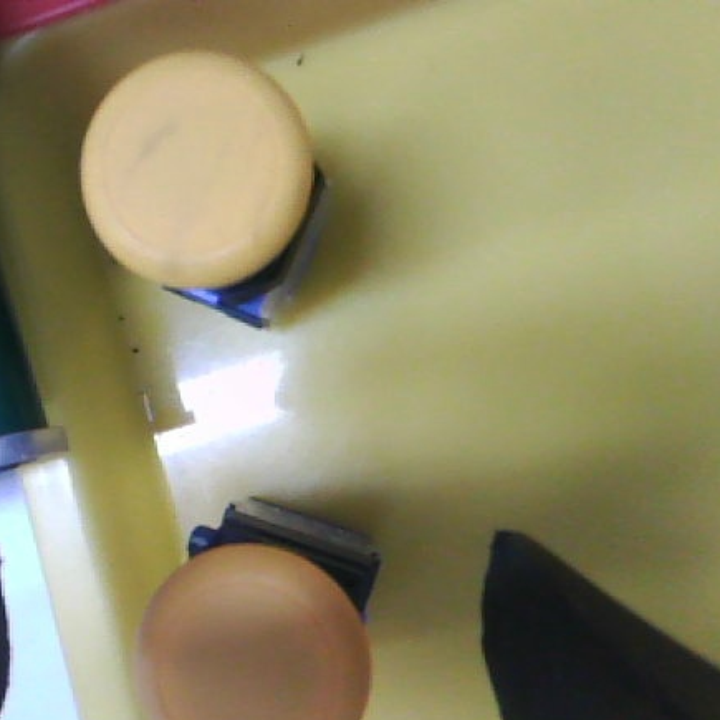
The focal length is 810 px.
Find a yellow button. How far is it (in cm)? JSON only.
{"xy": [199, 169], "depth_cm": 13.6}
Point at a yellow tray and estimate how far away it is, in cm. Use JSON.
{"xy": [525, 340], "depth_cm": 20.1}
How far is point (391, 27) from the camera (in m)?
0.204
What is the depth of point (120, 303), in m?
0.214
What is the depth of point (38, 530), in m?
0.184
